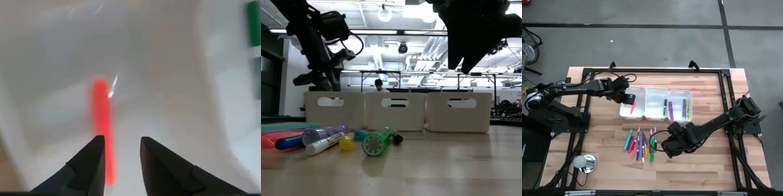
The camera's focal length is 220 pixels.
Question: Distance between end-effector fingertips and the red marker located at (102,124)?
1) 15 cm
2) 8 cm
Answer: 2

